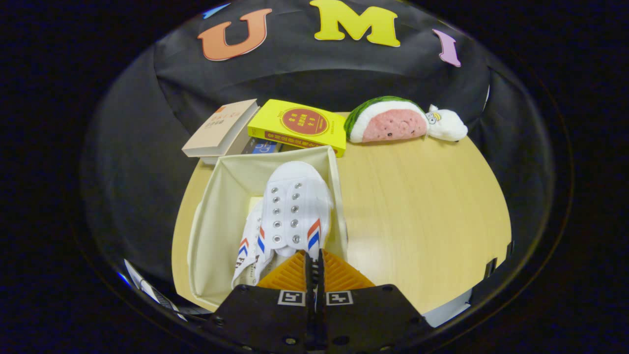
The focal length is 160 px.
For this image, determine the depth of the open box seen at 215,221.
20.1 centimetres
From where the camera sits, does the books seen at 294,125 lie nearer than the tabletop seen at 417,207?
no
Calculate the distance from the books seen at 294,125 to the open box seen at 215,221.
31.1 centimetres
Please verify whether the lens is less than 24 centimetres from point 354,201.
no
What's the z-distance of point 287,137 from the camera?
36.8 centimetres
What distance separates point 303,221 from the camera?
14.7 centimetres
